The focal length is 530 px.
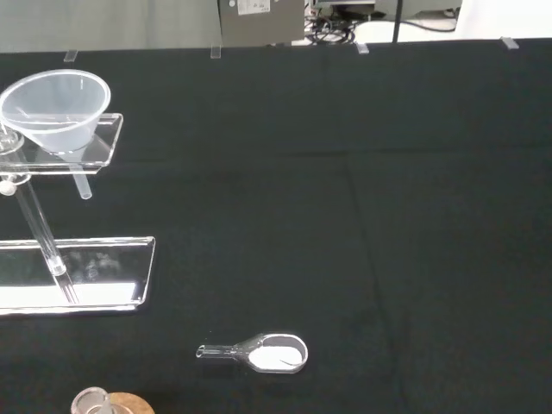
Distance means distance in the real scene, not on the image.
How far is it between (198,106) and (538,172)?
511mm

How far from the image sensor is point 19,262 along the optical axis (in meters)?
0.602

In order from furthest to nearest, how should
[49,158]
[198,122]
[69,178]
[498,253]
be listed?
[198,122] → [69,178] → [498,253] → [49,158]

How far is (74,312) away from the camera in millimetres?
555

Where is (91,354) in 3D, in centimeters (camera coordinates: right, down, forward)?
(-18.3, 14.3, 52.0)

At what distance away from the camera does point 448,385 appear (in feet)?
1.642

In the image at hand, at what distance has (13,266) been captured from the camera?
599 millimetres

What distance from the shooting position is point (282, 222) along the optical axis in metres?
0.656

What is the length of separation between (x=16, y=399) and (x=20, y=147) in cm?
23.0

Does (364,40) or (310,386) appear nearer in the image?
(310,386)

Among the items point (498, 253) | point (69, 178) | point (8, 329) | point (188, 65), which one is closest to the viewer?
point (8, 329)

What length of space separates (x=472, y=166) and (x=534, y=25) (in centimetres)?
90.5

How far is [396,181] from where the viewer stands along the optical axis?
0.715 metres

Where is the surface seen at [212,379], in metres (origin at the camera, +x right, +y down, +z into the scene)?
(-0.062, 0.163, 0.501)

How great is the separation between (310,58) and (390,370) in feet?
2.062

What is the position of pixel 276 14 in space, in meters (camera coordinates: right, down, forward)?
(-0.007, -0.635, 1.732)

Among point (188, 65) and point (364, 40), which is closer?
point (188, 65)

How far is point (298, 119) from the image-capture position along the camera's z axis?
82.1cm

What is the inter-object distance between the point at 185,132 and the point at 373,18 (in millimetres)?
2196

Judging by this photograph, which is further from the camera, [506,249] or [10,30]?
[10,30]

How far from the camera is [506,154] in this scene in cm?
76.1

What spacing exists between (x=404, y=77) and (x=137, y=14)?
109.0 cm

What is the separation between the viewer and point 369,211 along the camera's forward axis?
0.672 metres
